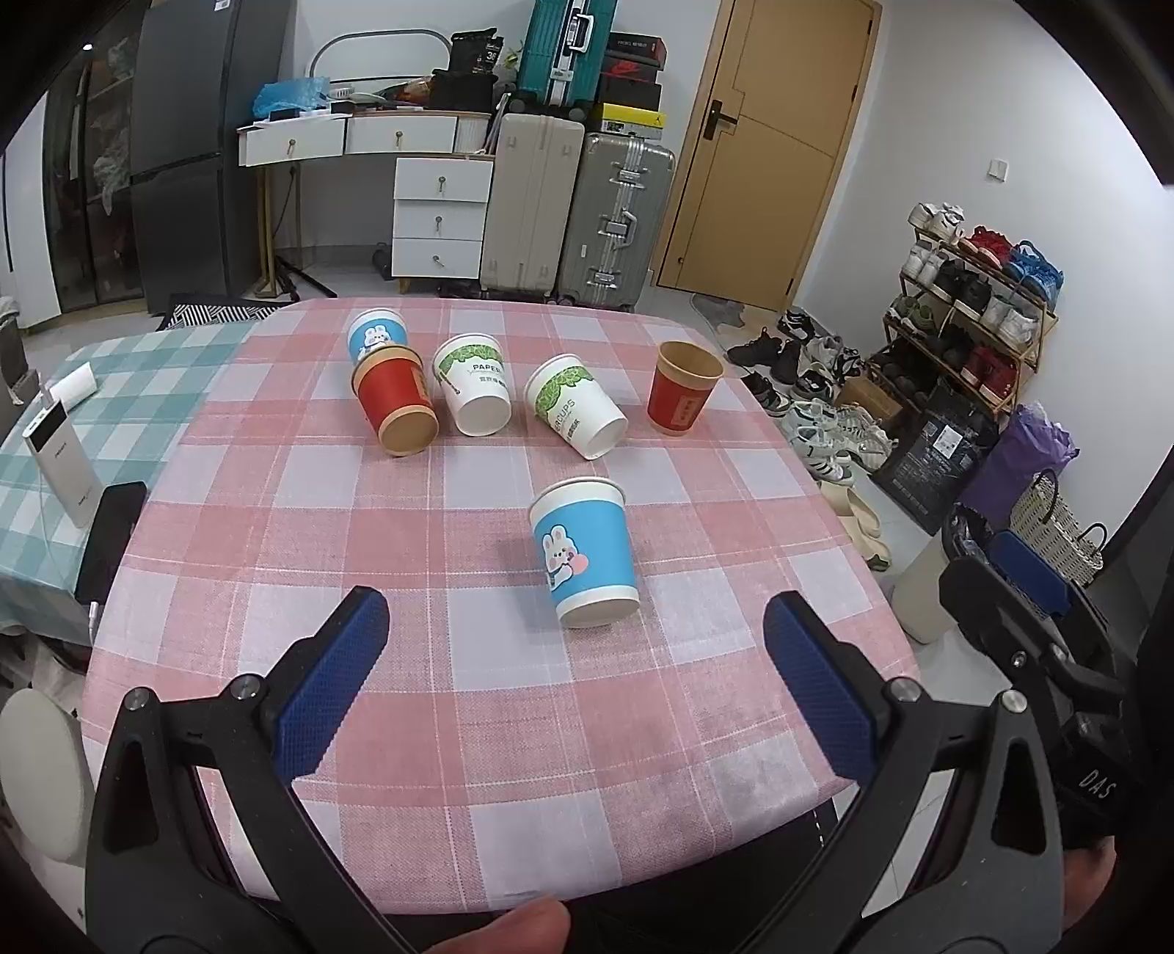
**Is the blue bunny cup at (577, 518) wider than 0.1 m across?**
no

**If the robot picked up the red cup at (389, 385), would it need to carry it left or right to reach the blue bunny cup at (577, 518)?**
right

